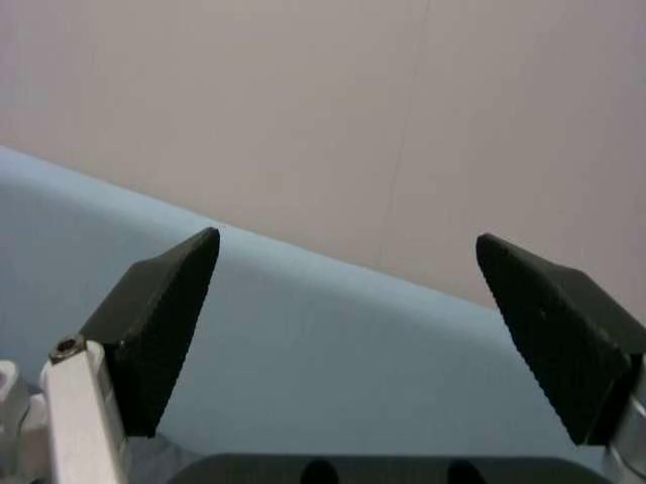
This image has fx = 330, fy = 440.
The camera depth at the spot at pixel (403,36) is 71.2 cm.
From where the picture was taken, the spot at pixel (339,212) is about 78.6 cm away.
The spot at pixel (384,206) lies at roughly 77.3 cm from the camera.
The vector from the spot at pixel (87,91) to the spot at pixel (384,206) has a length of 76.4 cm.
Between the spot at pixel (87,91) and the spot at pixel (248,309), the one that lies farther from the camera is the spot at pixel (87,91).
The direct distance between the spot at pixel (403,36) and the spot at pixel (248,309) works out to 55.2 cm.
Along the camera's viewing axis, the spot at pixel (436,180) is 75.0 cm out.
